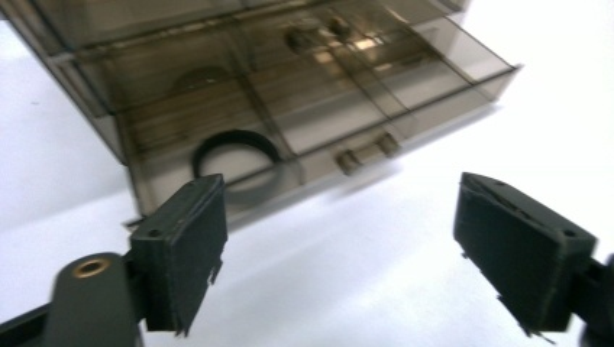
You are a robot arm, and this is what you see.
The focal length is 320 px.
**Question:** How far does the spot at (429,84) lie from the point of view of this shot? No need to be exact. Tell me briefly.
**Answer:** Approximately 22 centimetres.

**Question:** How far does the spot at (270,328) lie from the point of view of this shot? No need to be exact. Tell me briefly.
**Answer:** Approximately 14 centimetres.

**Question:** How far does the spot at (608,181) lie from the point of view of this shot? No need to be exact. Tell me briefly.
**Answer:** Approximately 18 centimetres.

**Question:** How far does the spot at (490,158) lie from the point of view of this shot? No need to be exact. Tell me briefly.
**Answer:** Approximately 19 centimetres.

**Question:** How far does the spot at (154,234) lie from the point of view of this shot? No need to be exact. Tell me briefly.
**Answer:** Approximately 7 centimetres.

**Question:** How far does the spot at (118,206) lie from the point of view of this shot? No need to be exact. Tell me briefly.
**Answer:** Approximately 16 centimetres.

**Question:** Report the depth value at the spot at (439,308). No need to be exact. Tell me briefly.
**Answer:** Somewhere near 14 centimetres.

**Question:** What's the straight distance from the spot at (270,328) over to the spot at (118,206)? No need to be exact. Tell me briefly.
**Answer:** Close to 10 centimetres.

